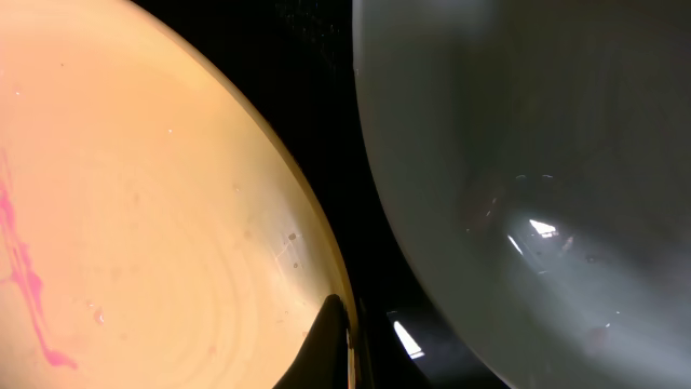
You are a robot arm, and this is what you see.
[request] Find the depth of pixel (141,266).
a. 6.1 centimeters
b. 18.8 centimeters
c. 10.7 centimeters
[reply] c. 10.7 centimeters
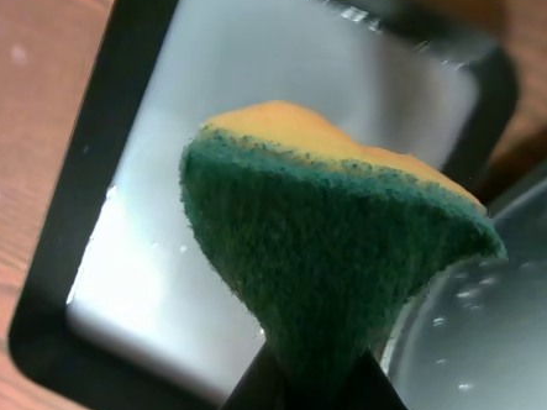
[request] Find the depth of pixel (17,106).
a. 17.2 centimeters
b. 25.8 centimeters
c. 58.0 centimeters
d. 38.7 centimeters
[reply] b. 25.8 centimeters
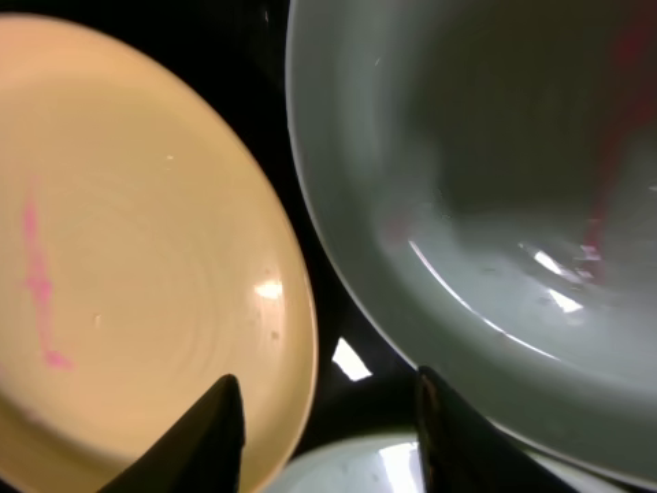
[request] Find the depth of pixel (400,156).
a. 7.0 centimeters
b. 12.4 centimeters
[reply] b. 12.4 centimeters
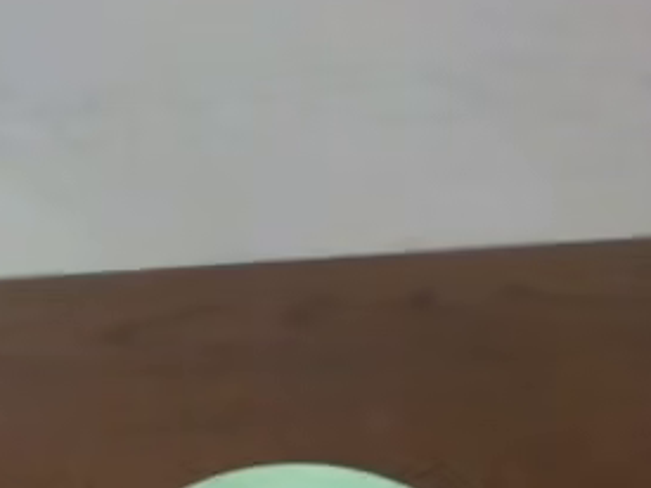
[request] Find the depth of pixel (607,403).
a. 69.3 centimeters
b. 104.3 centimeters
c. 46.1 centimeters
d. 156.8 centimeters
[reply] c. 46.1 centimeters
